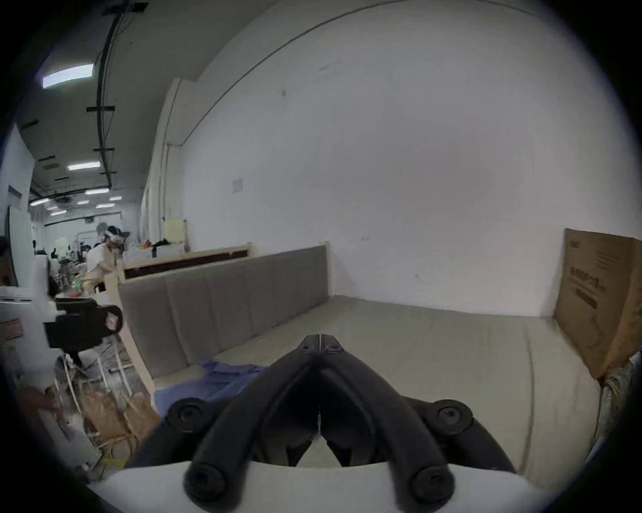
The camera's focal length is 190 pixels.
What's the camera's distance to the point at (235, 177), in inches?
I'd estimate 73.4 inches.

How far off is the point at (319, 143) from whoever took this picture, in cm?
Estimated at 120.7 centimeters.

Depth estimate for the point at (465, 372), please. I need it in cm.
It's about 42.1 centimeters away.

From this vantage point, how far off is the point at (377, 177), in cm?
That's 102.4 centimeters.

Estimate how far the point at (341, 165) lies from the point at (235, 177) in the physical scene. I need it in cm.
It's about 133.7 centimeters.

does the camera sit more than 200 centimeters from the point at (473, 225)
no

